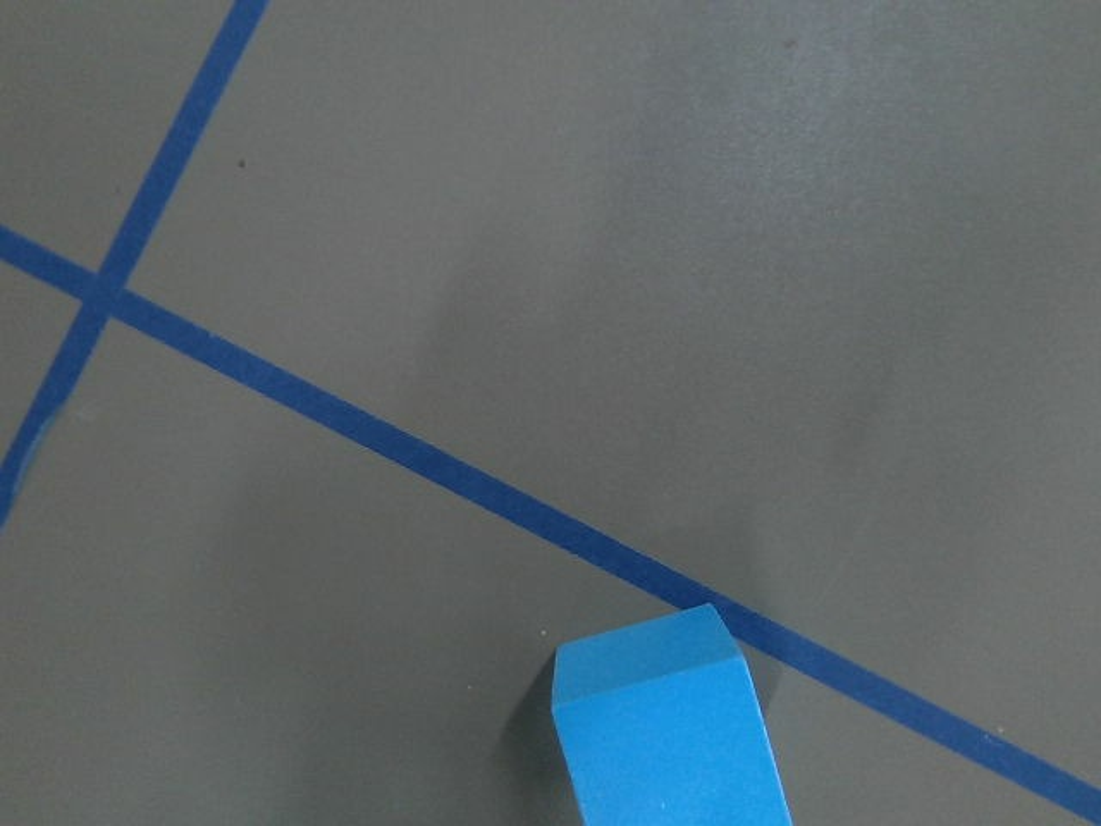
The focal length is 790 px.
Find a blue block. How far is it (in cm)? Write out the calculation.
Pixel: (659, 723)
Endpoints: (568, 764), (759, 711)
Size in the image = sqrt((759 - 568)^2 + (764 - 711)^2) = 198 px
True size ≈ 4.8 cm
Depth = focal length * true size / size in the image = 790 * 4.8 / 198 = 19.2 cm
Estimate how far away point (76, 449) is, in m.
0.252
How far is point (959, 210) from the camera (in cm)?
24.1
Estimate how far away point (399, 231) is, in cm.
24.7
